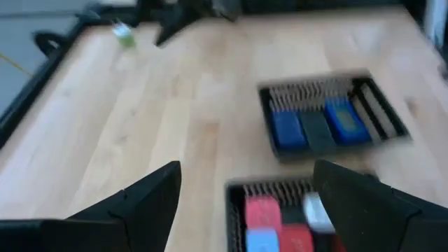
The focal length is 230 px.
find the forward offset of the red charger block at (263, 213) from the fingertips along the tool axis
roughly 8.9 centimeters
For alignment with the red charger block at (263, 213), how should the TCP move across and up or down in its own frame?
right 2.8 centimeters and down 10.4 centimeters
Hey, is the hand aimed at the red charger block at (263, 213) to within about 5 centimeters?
no
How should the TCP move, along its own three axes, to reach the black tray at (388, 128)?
right 18.6 centimeters, down 3.8 centimeters and forward 16.1 centimeters
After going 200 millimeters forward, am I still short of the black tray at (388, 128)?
no
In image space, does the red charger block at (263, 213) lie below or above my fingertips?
below
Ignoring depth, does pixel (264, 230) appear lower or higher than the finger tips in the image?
lower
